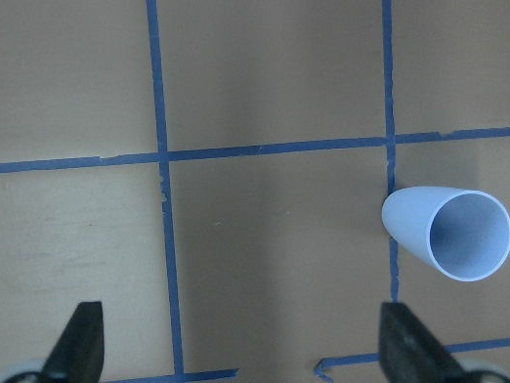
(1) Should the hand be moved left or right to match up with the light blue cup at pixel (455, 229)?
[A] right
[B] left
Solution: A
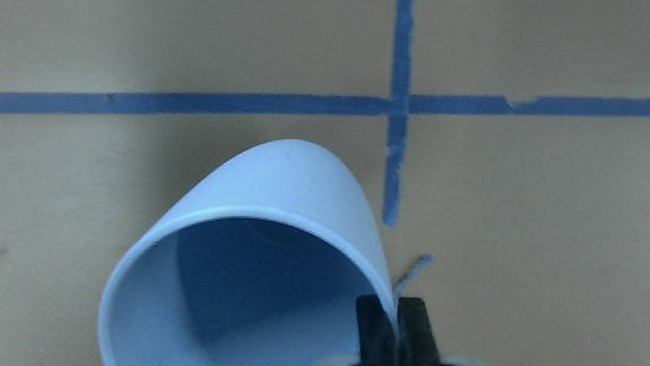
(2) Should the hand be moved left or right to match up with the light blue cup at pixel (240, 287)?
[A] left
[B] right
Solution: A
